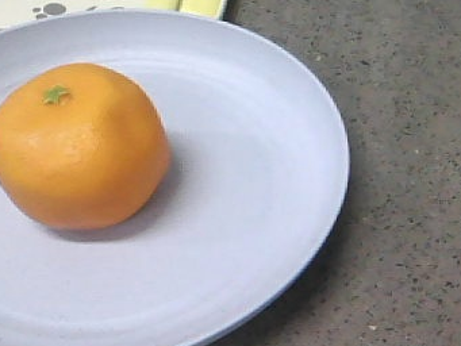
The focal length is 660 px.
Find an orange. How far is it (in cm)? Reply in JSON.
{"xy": [79, 150], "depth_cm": 26.5}
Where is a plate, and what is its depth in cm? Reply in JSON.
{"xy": [12, 299], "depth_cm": 28.5}
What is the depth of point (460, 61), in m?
0.396
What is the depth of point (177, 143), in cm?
34.4
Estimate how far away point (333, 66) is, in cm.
39.0
